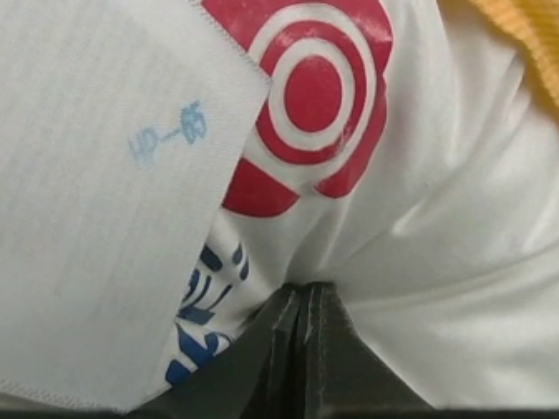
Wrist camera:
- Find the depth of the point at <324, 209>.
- 12.2 cm
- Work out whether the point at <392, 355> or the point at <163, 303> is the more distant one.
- The point at <392, 355>
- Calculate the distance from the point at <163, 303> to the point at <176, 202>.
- 1.7 cm
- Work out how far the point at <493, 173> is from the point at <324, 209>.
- 3.9 cm
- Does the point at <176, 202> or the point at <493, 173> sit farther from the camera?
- The point at <493, 173>
